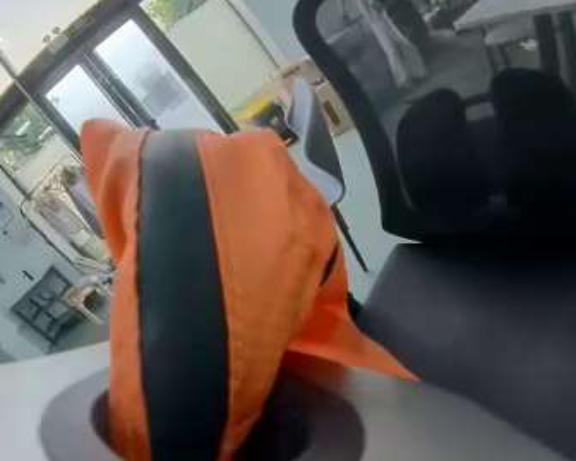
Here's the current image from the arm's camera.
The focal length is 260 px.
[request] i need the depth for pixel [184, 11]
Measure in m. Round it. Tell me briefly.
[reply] Roughly 2.3 m from the viewpoint.
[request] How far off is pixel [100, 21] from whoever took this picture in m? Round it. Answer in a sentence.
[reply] It's roughly 1.9 m from the lens.
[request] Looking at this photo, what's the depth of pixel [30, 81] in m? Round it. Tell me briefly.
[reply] Somewhere near 1.7 m.
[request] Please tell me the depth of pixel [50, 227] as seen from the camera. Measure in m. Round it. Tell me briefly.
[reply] Looks like 2.2 m.
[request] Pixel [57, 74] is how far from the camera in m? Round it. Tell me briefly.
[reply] Depth: 1.9 m.
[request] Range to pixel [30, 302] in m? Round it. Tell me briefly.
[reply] Approximately 2.1 m.
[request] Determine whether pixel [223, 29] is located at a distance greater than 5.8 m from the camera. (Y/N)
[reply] N
